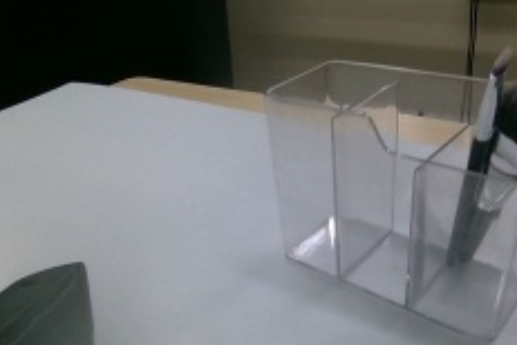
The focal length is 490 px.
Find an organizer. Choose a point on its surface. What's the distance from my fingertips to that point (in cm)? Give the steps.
Where the fingertips would meet: at (319, 275), depth ≈ 11.2 cm
Organizer: at (370, 122), depth ≈ 20.2 cm
Ahead = object depth - fingertip depth = 20.2 - 11.2 = 9.0 cm
Right of the fingertips ≈ 2.8 cm
Down from the fingertips ≈ -5.9 cm
Straight-line distance = sqrt(ahead^2 + right^2 + down^2) = sqrt(9.0^2 + 2.8^2 + (-5.9)^2) = 11.1 cm
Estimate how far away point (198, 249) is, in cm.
31.0
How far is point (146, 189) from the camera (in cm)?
38.3
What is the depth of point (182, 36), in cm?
124.1
